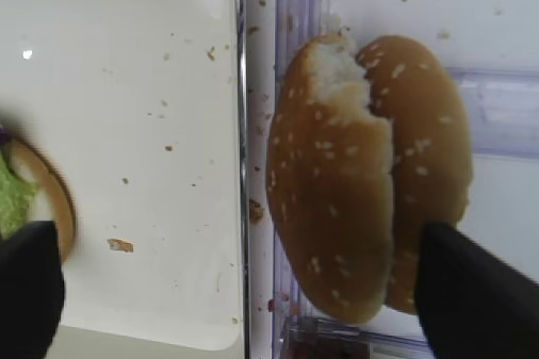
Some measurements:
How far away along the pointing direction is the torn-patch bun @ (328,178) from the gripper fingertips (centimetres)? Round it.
1 centimetre along the approach axis.
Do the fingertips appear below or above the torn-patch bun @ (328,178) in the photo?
The fingertips appear below the torn-patch bun @ (328,178) in the photo.
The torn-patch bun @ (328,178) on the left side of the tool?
No
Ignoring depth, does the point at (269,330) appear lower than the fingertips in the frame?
Yes.
